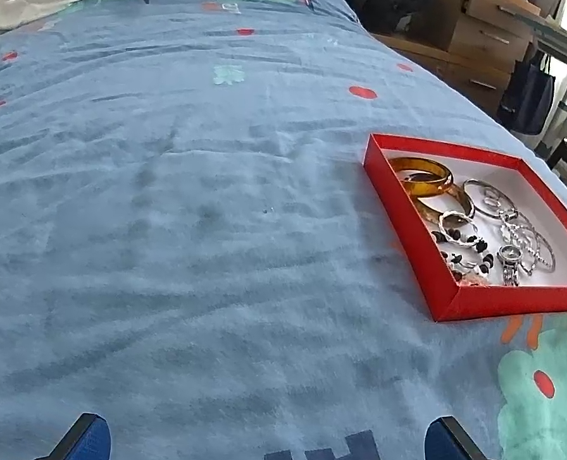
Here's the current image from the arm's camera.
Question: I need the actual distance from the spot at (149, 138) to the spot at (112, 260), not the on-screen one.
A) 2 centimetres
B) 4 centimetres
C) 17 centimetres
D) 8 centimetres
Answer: C

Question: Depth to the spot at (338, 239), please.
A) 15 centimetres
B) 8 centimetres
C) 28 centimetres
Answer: C

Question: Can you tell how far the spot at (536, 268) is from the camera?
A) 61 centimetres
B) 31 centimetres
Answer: B

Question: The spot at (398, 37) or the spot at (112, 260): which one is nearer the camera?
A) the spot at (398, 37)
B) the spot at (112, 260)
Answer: B

